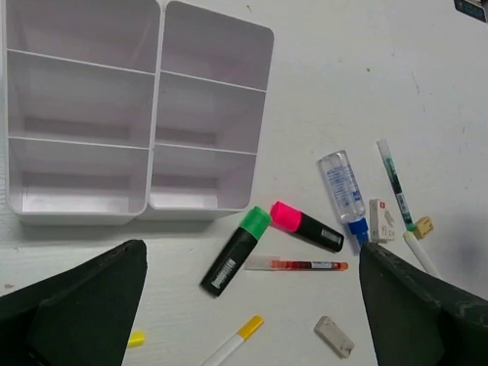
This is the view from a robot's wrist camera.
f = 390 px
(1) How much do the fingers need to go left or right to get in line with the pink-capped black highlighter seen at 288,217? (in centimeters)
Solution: right: 3.1 cm
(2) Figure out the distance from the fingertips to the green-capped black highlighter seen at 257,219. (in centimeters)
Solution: about 26.8 cm
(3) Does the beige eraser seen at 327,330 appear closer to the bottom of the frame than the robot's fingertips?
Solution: yes
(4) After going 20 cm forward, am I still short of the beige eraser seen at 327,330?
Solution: no
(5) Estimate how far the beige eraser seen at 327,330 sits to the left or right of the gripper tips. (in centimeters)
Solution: right: 7.7 cm
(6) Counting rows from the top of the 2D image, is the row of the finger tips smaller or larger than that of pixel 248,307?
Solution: smaller
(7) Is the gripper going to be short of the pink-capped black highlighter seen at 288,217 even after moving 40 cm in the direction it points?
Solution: no
